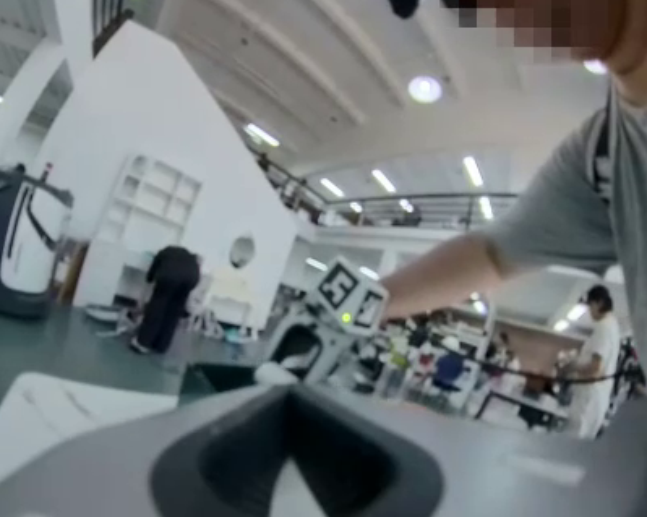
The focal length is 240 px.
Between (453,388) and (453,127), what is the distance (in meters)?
5.102

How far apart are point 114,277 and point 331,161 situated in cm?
661.0

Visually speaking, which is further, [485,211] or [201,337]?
[485,211]

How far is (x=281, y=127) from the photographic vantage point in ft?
24.947

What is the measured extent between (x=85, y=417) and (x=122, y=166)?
3172 mm

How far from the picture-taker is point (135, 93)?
84.08 inches

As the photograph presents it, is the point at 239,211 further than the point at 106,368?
Yes

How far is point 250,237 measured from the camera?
358.4 centimetres

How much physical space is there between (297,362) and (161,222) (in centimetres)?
301.9

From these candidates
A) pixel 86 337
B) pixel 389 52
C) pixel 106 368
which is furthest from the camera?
pixel 389 52

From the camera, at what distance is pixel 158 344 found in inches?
68.96

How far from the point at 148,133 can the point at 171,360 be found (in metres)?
2.657

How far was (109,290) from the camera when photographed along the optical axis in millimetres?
1905

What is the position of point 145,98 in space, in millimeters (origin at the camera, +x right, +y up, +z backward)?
(-2136, 2057, -2230)

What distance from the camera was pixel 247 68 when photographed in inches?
211.48

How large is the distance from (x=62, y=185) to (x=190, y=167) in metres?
1.591

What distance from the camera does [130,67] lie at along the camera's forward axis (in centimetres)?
201.9

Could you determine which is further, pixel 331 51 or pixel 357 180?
pixel 357 180

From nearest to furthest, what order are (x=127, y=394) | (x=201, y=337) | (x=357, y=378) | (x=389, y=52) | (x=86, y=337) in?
(x=127, y=394) < (x=86, y=337) < (x=201, y=337) < (x=357, y=378) < (x=389, y=52)

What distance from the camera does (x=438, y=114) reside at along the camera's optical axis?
5107mm

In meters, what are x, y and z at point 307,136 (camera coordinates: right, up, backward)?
(-0.467, 4.151, -7.846)

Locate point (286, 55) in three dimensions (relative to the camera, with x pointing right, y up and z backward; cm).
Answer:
(-73.2, 491.9, -489.8)

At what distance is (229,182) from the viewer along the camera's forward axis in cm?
322.6
